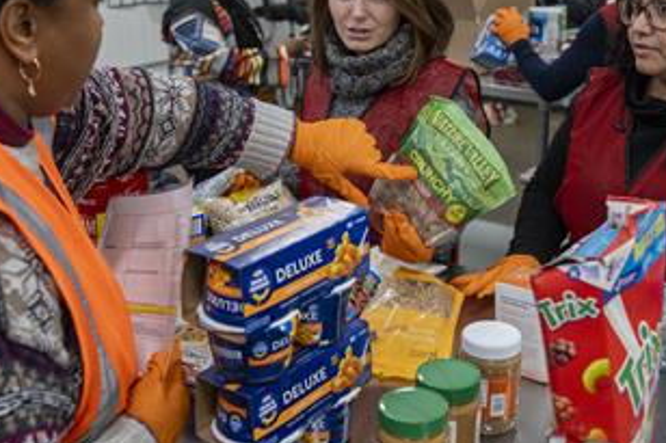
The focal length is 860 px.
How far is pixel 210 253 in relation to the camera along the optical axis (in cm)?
94

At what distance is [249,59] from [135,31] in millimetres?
2318

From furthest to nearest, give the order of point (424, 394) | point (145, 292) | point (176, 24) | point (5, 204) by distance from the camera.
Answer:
1. point (176, 24)
2. point (145, 292)
3. point (424, 394)
4. point (5, 204)

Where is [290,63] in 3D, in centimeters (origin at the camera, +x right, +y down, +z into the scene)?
(-22, -85, 462)

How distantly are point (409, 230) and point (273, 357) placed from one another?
60 centimetres

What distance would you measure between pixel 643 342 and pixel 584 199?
0.92 metres

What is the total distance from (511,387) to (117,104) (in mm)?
725

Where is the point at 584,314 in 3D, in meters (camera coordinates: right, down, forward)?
(0.24, 0.09, 0.82)

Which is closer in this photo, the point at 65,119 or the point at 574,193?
the point at 65,119

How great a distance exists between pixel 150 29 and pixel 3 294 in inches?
225

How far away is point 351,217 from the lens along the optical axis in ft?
3.54

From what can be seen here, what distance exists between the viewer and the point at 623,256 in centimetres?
82

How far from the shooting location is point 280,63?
13.3ft

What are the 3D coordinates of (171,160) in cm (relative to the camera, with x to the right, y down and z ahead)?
(-27, -10, 146)

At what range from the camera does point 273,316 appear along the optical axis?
954 millimetres

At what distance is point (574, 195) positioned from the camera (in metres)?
1.80

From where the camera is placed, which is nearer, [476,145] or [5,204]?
[5,204]

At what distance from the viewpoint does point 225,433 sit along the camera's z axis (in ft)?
3.48

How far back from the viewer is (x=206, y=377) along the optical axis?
106cm

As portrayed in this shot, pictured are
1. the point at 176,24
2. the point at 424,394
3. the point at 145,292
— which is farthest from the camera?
the point at 176,24

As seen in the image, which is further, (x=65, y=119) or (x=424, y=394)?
(x=65, y=119)

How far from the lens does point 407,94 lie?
2095mm

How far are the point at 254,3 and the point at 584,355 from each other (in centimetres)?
692
